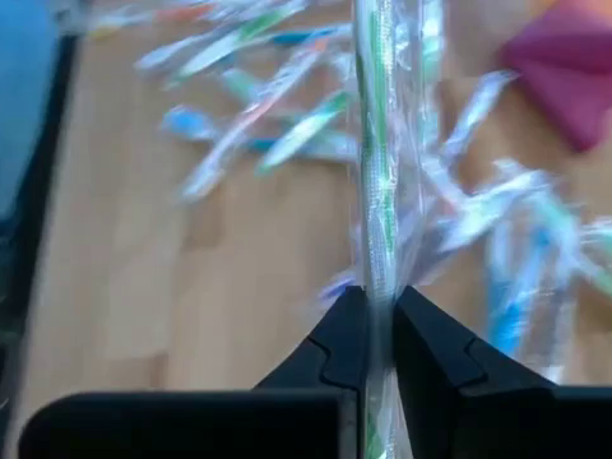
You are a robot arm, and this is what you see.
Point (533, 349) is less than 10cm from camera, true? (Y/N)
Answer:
N
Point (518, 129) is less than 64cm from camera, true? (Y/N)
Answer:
Y
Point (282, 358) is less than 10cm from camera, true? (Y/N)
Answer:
N
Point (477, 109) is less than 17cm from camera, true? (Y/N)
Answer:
N
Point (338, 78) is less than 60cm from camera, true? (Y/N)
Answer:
Y
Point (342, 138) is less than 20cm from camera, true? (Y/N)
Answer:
N
